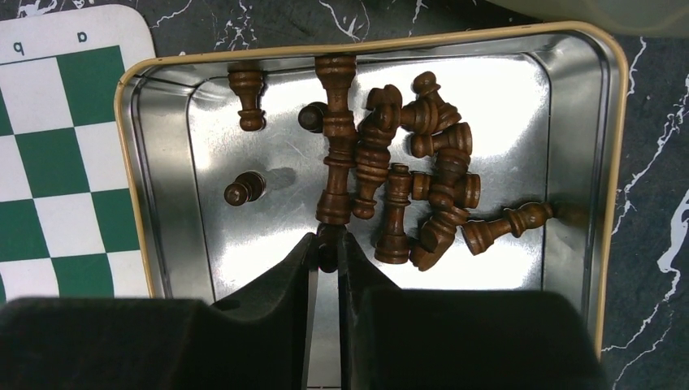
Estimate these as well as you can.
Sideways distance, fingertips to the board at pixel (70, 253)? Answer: From here, 15.7 cm to the left.
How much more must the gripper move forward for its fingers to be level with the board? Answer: 2.8 cm more.
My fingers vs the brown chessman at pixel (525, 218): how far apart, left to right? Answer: For the brown chessman at pixel (525, 218): 9.4 cm to the right.
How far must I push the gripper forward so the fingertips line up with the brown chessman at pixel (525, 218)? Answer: The brown chessman at pixel (525, 218) is 1.6 cm ahead.
